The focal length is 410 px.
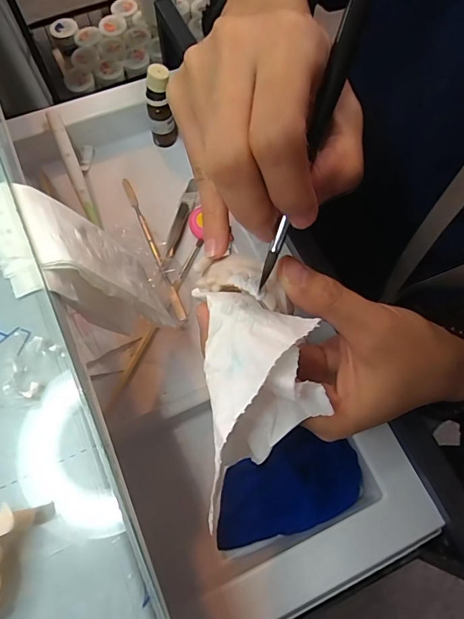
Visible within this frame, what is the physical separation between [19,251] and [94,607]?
0.436 ft

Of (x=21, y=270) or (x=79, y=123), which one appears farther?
(x=79, y=123)

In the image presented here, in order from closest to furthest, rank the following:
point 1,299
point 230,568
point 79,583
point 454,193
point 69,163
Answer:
point 79,583, point 1,299, point 454,193, point 230,568, point 69,163

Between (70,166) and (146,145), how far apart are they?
0.288 feet

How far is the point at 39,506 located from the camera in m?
0.139

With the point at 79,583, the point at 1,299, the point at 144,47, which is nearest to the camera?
the point at 79,583

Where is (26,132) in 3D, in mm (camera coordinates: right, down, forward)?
(-188, -162, 377)

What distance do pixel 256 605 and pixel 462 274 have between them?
23.7 centimetres

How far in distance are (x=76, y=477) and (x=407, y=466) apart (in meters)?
0.223

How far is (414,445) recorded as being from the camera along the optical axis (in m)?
0.244

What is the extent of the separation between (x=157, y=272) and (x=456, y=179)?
0.228 metres

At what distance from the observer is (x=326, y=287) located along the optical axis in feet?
0.613

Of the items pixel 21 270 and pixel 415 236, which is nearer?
pixel 21 270

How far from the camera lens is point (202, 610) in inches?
9.71

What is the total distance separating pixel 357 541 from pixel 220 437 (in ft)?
0.576

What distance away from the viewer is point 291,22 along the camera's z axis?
0.455 ft

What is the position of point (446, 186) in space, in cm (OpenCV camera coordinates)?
(13.0, -7.5, 24.9)

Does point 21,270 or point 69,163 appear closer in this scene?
point 21,270

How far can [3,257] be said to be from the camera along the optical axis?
0.168 m

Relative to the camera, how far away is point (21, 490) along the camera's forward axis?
14.1 centimetres

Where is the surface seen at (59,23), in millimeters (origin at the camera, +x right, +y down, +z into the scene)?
(-340, -565, 812)

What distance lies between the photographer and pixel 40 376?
155 millimetres

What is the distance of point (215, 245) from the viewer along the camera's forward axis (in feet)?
0.624
